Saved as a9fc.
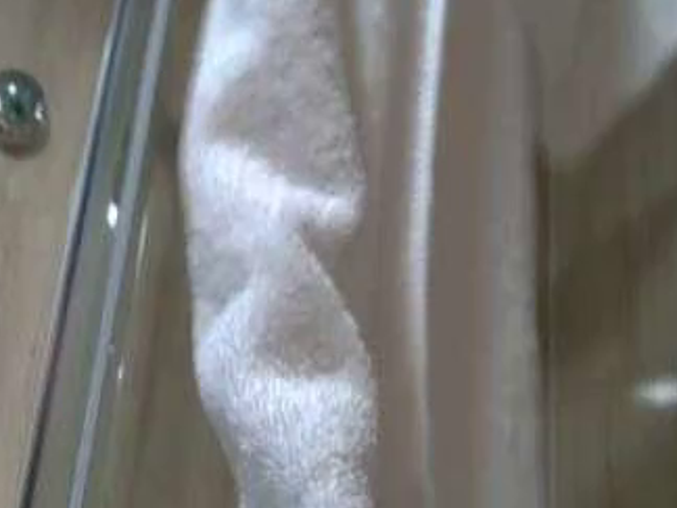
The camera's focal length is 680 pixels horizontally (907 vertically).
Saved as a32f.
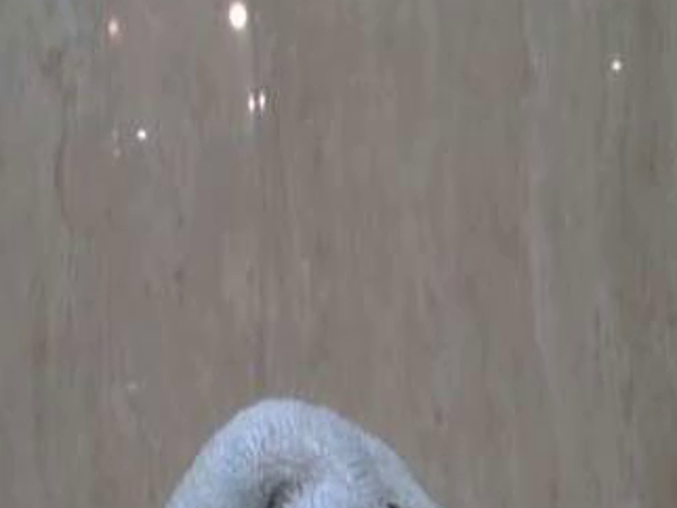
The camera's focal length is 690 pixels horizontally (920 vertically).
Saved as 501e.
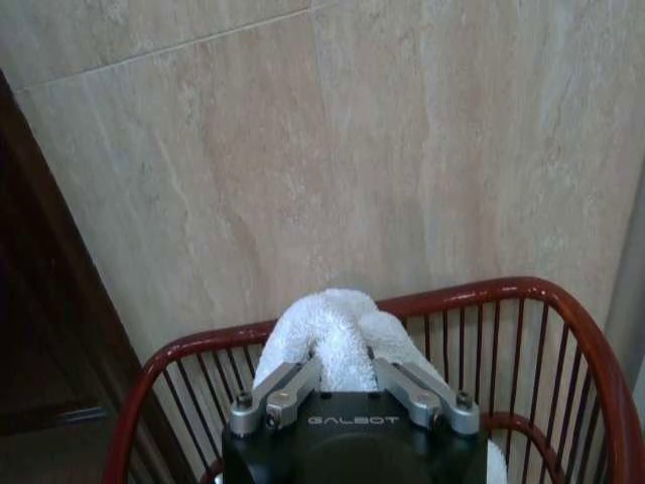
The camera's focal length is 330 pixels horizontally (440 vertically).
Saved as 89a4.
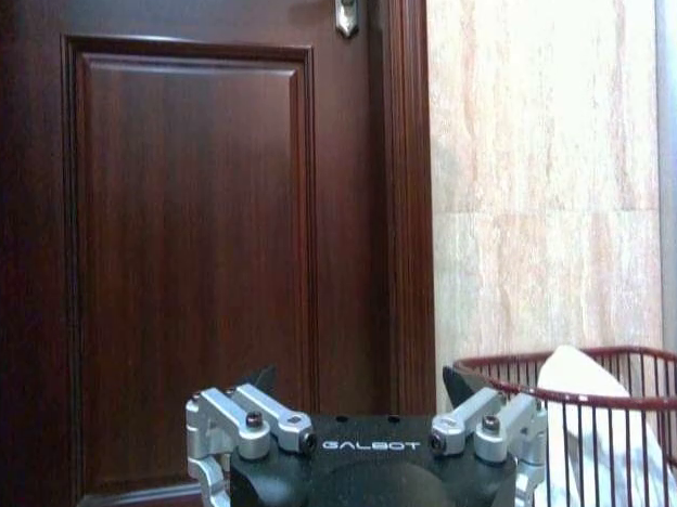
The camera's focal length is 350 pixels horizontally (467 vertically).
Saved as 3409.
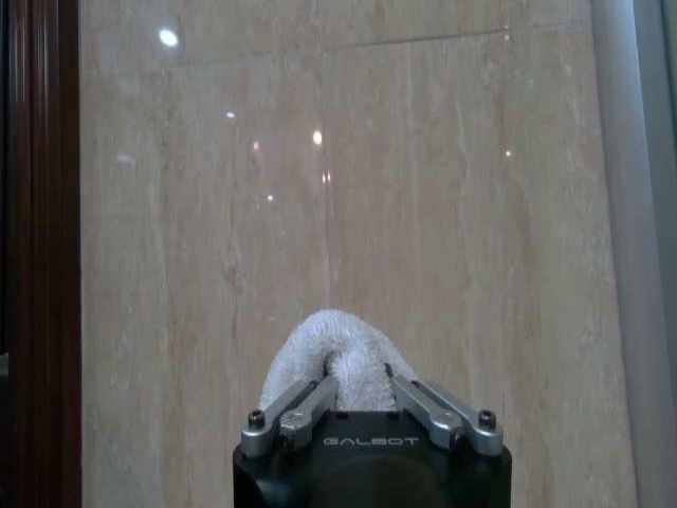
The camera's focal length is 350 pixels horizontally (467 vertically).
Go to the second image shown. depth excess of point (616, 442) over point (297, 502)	5.3 in
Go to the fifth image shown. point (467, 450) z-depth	4.7 in
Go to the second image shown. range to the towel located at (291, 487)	6.5 in
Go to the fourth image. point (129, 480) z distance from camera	25.1 in
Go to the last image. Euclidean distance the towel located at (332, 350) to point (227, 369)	7.1 in
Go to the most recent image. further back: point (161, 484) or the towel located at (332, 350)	point (161, 484)
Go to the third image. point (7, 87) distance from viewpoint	9.7 in
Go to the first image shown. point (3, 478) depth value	33.9 in
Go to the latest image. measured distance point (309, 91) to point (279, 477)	11.1 in
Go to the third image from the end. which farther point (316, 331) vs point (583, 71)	point (583, 71)
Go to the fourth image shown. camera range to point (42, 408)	24.1 in
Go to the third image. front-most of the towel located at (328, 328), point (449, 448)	point (449, 448)
